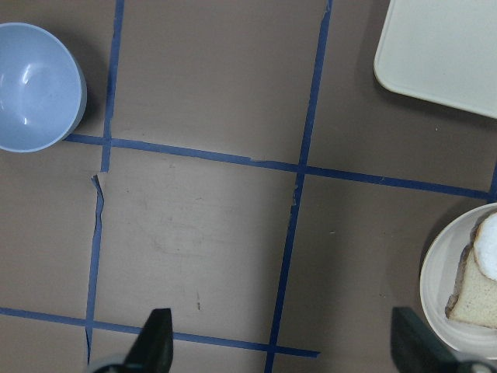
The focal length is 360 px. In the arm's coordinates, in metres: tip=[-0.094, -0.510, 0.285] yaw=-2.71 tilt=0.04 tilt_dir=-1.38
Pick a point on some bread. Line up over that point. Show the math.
Bread: pixel (471, 305)
Where the gripper would land: (260, 215)
Offset right in the image ≈ 0.258 m
Offset up in the image ≈ -0.116 m
Image right, in the arm's axes = (cos(yaw), sin(yaw)) = (cos(-2.71), sin(-2.71)) = (-0.908, -0.418)
Image up, in the arm's axes = (-sin(yaw), cos(yaw)) = (0.418, -0.908)
Move = offset right * image right + offset up * image up = 0.258 * (-0.908, -0.418) + (-0.116) * (0.418, -0.908) = (-0.283, -0.003) m
Goal = tip + move = (-0.094, -0.510) + (-0.283, -0.003) = (-0.377, -0.513) m
Distance to move = sqrt((-0.283)^2 + (-0.003)^2) = 0.283 m
Lined up to begin with (within 0.02 m)? 0.283 >= 0.02, so no
